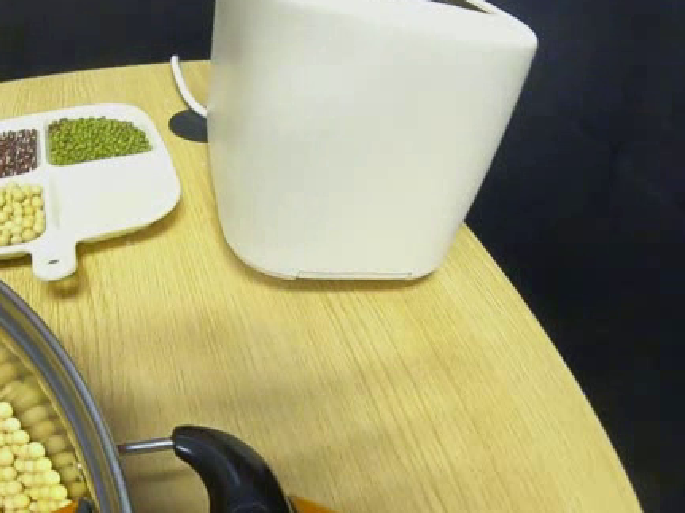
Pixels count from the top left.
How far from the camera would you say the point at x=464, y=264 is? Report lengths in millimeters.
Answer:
About 307mm
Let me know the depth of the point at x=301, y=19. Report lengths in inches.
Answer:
About 6.5in
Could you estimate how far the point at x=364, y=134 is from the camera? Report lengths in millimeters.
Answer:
About 198mm
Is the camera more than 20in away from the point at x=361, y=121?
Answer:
No
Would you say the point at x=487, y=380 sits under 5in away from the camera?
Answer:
No
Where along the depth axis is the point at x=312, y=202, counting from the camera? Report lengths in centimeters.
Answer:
About 21.7cm
